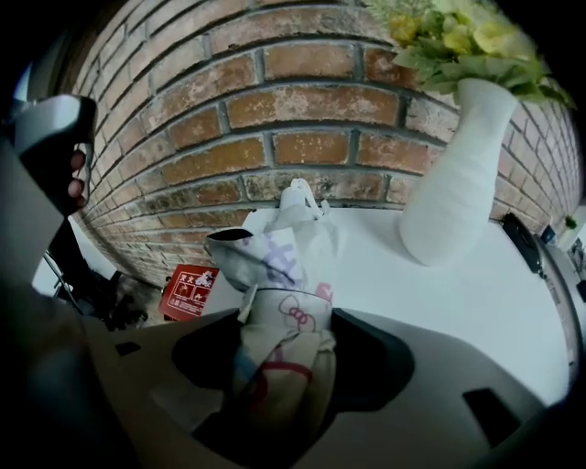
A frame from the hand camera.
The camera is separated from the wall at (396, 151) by 154 millimeters.
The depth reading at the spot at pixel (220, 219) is 283 millimeters.
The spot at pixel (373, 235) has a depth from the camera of 181 millimeters.
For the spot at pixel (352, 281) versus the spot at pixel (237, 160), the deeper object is the spot at pixel (237, 160).
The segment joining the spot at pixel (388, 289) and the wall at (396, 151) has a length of 187 millimeters.
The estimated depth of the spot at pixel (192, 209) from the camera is 268 millimeters.
